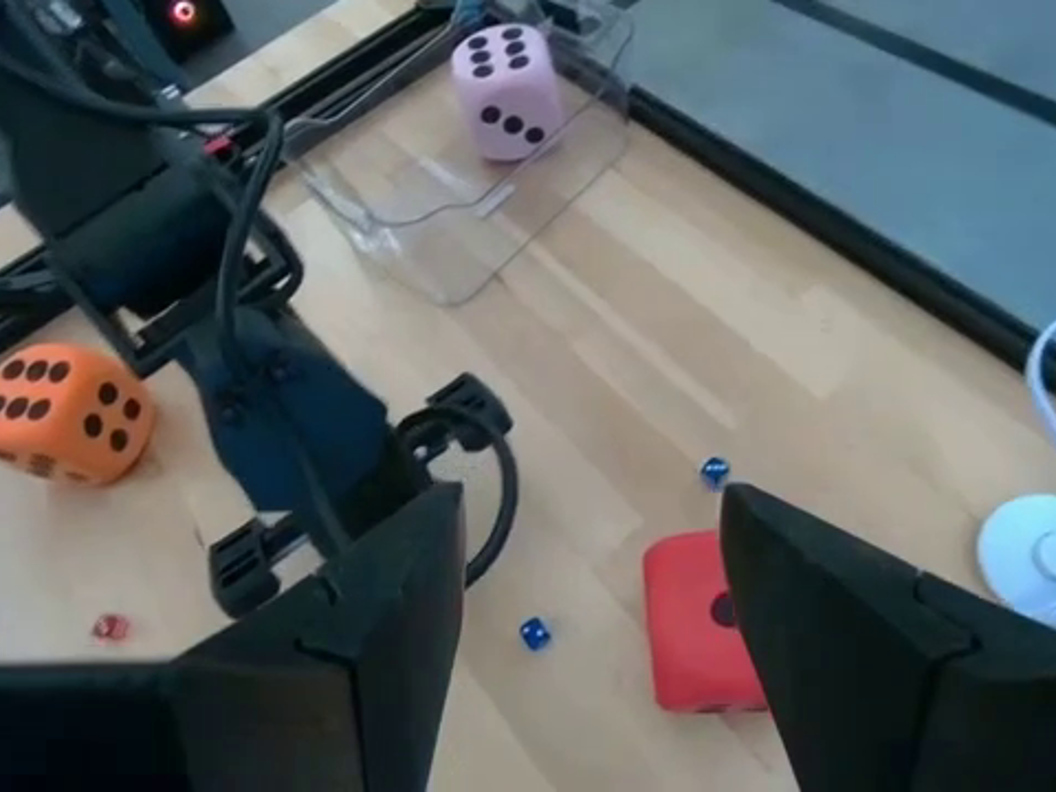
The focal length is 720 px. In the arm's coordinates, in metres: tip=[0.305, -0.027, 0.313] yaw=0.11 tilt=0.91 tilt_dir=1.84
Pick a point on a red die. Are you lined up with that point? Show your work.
Red die: pixel (702, 669)
Spot straight below the gripper: (676, 727)
Error right in the picture ~ 0.017 m
Error up in the picture ~ 0.017 m
Picture right, in the arm's axes = (cos(yaw), sin(yaw)) = (cos(0.11), sin(0.11)) = (0.994, 0.110)
Picture up, in the arm's axes = (-sin(yaw), cos(yaw)) = (-0.110, 0.994)
Move = error right * picture right + error up * picture up = 0.017 * (0.994, 0.110) + 0.017 * (-0.110, 0.994) = (0.015, 0.019) m
New position = tip + move = (0.305, -0.027) + (0.015, 0.019) = (0.320, -0.008) m
Length of the move = sqrt(0.015**2 + 0.019**2) = 0.024 m
Lined up (within 0.02 m)? 0.024 >= 0.02, so no
